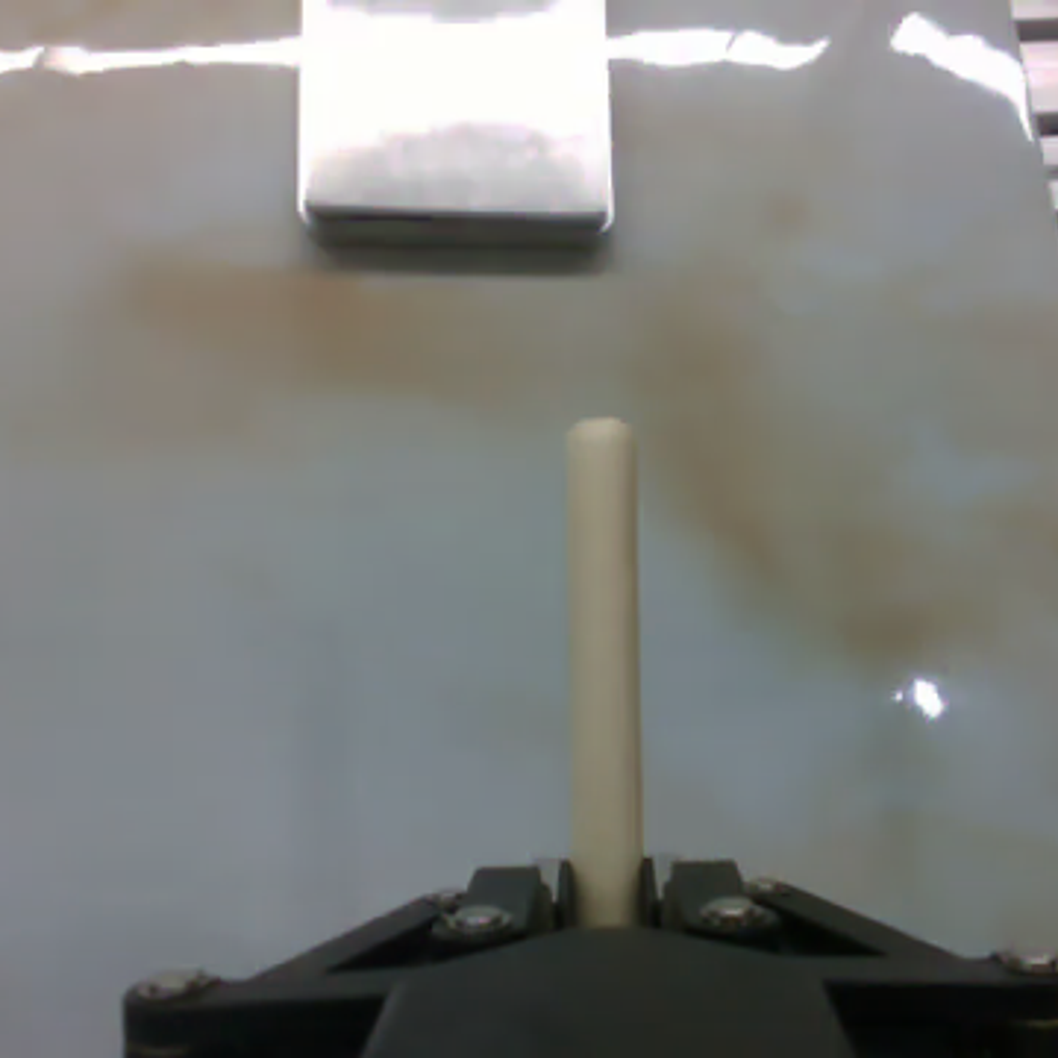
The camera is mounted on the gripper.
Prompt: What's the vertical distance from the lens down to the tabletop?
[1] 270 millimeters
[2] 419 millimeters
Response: 2

